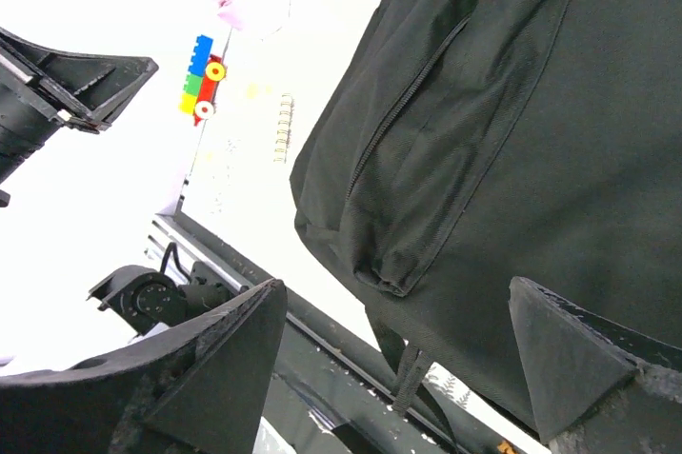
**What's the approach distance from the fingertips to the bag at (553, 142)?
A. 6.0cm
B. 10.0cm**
B

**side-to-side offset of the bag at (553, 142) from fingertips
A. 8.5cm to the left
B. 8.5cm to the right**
B

